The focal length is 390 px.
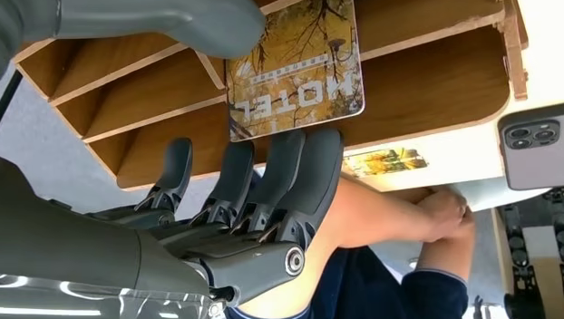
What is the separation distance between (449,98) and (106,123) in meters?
0.149

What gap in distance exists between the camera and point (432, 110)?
134 millimetres

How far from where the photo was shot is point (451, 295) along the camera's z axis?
755mm

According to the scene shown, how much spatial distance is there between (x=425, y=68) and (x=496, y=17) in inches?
1.45

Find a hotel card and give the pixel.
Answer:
(298, 62)

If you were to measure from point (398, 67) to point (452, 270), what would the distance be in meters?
0.738

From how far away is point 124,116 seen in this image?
0.583 feet

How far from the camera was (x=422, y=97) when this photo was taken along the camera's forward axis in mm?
138

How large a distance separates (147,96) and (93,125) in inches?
1.45

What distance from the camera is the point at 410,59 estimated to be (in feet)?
0.481

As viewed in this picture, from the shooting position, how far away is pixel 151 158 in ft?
0.675

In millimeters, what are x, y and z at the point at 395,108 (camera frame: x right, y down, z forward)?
(40, -18, 141)

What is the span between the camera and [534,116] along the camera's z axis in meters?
0.321

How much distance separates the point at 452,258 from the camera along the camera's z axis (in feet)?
2.583

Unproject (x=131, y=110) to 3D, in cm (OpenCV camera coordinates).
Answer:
(-7.0, -2.3, 17.7)
